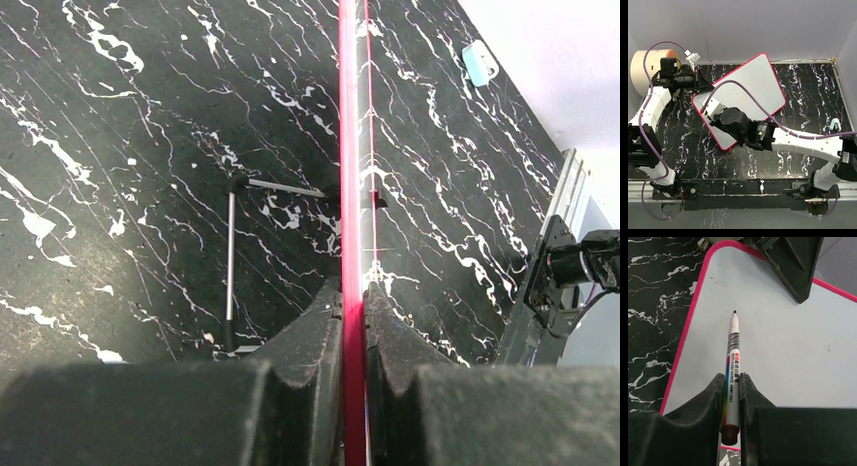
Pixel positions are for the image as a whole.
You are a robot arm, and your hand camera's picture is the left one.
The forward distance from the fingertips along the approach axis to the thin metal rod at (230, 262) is 13 cm.
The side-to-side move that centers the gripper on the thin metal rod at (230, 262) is 11 cm left.
